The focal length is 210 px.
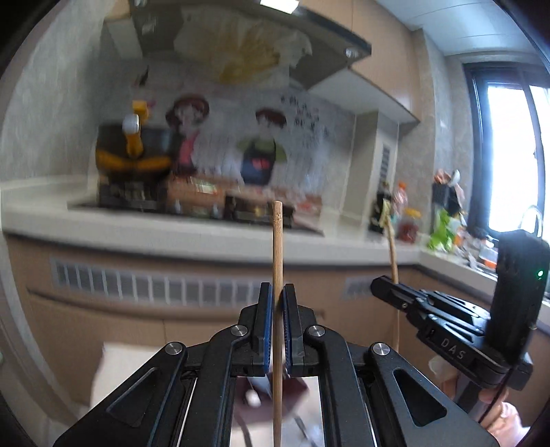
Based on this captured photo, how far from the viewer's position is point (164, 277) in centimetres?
39.2

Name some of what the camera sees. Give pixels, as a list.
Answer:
- dark maroon utensil caddy (272, 402)

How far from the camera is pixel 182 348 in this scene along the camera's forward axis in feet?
0.216

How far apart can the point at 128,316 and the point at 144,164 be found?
1.273 feet

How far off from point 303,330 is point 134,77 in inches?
45.93

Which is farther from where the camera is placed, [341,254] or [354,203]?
[354,203]

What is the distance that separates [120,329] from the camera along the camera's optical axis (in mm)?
371

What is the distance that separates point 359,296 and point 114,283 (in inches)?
27.07

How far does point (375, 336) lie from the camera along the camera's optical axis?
76.0 centimetres

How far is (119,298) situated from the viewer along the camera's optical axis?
359mm

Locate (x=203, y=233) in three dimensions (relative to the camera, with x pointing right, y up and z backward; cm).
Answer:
(-13.5, -0.1, -38.1)

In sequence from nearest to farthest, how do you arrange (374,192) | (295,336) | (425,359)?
1. (295,336)
2. (425,359)
3. (374,192)

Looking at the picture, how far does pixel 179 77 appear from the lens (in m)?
0.717

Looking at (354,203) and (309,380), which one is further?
(354,203)

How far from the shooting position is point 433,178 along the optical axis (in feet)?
2.728

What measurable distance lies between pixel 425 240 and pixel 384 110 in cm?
74.2

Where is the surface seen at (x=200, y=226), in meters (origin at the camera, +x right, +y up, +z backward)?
(-0.146, 0.013, -0.391)

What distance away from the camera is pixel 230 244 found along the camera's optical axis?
406 millimetres
